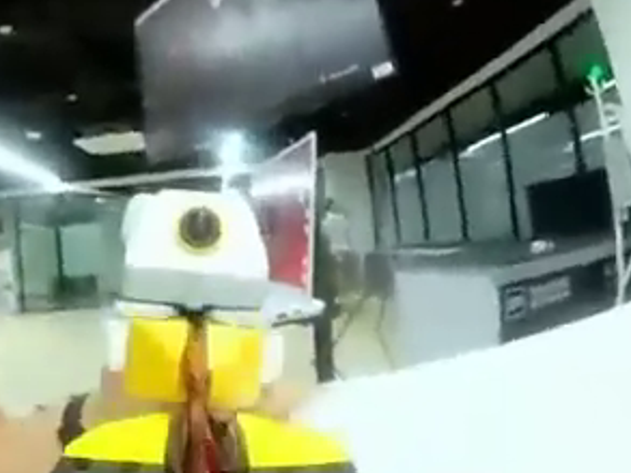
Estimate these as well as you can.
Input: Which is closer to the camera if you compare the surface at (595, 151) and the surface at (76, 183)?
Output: The surface at (595, 151)
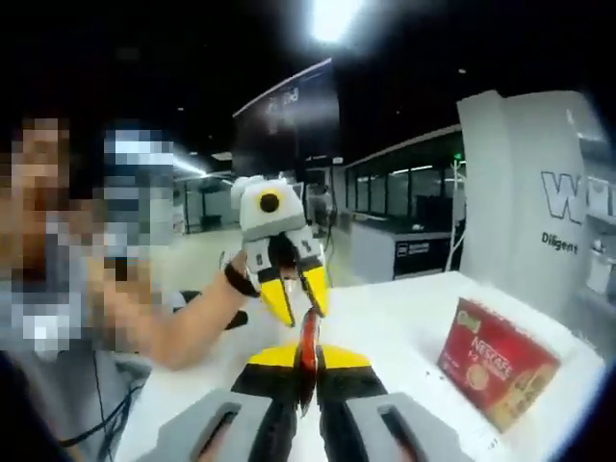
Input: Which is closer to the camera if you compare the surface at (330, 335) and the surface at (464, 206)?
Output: The surface at (330, 335)
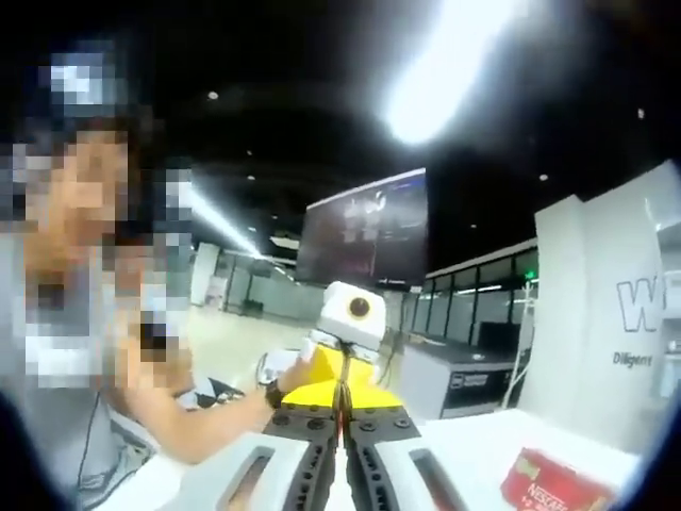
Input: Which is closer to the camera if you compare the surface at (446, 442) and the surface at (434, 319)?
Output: The surface at (446, 442)
